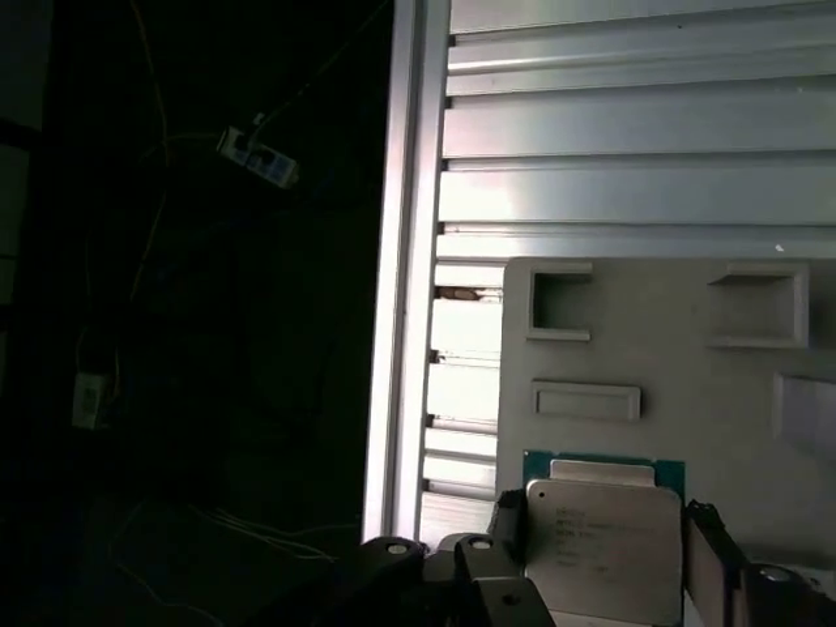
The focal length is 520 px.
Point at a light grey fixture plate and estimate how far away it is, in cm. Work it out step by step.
Location: (645, 314)
Endpoints: (500, 407), (773, 409)
Span in pixels = √((773 - 500)² + (409 - 407)²) = 273 px
Actual span ≈ 13.8 cm
Distance = focal length × actual span / span in pixels = 520 × 13.8 / 273 = 26.3 cm
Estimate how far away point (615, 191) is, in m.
0.29
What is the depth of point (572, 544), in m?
0.15
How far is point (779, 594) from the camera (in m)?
0.10
